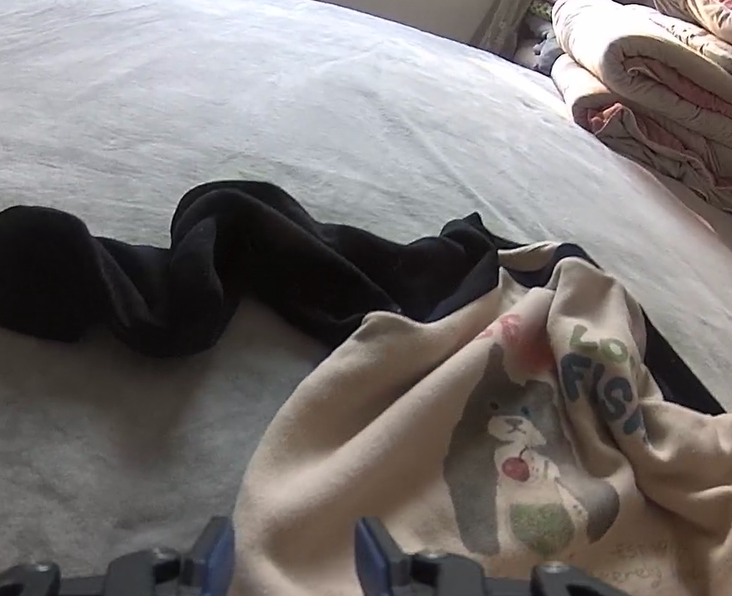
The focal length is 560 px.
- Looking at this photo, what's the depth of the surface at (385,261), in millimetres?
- 339 millimetres.
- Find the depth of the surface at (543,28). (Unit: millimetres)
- 1980 millimetres.
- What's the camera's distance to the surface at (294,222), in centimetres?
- 34.3 centimetres.
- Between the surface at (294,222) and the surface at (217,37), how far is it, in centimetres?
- 59.7 centimetres.
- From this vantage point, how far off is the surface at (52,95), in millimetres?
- 466 millimetres.
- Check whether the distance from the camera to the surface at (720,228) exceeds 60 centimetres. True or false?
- True.
